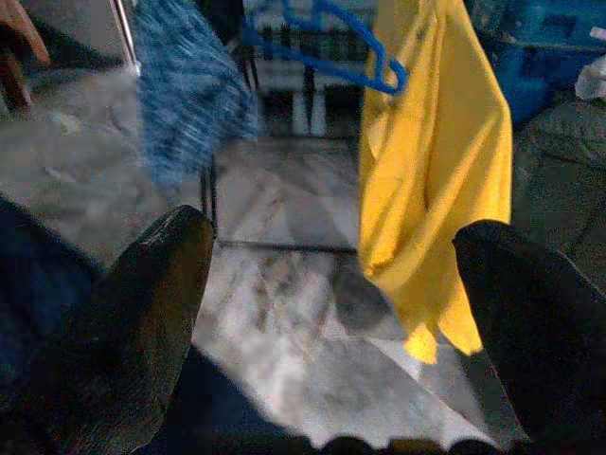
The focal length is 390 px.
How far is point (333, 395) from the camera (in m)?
0.802
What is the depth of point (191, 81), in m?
0.500
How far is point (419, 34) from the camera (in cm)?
44.0
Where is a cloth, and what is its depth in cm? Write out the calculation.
Pixel: (199, 104)
Opposite edges: (138, 94), (247, 87)
Size in the image = √((247 − 138)² + (94 − 87)²) = 109 px
Actual size ≈ 14.9 cm
Distance from the camera = focal length × actual size ÷ size in the image = 390 × 14.9 ÷ 109 = 53.3 cm
